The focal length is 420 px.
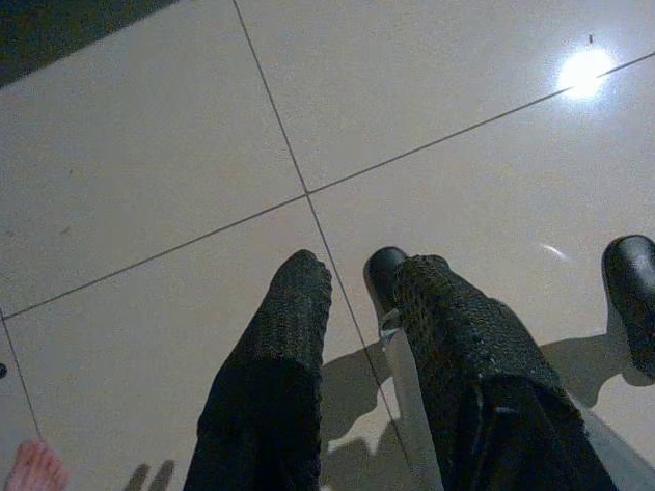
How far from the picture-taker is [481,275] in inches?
24.15

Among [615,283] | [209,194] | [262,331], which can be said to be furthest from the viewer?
[209,194]

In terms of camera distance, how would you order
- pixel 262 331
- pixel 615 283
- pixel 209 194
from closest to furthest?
pixel 262 331, pixel 615 283, pixel 209 194

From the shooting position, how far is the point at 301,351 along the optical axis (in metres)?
0.068

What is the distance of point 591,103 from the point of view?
1.982ft

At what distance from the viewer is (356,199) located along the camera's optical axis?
64.4cm

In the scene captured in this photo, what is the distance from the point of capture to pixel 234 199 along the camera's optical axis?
0.675 m

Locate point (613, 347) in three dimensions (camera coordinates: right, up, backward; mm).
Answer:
(402, -143, -587)

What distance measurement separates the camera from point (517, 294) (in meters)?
0.609

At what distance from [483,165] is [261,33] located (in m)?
0.405

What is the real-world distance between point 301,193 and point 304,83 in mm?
173

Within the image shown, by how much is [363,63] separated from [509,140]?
0.247 metres

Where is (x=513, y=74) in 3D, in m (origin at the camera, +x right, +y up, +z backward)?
(0.276, 0.254, -0.621)

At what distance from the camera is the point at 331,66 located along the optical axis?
65.3 centimetres

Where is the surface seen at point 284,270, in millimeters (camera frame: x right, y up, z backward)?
(-10, -6, -97)

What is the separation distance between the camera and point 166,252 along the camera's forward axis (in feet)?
2.273

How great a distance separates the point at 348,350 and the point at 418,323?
0.571 meters

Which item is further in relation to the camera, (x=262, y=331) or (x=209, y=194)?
(x=209, y=194)

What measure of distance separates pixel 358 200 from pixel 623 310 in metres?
0.398

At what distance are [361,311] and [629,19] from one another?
22.66 inches

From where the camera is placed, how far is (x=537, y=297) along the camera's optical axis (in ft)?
1.986

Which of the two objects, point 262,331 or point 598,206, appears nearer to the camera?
point 262,331
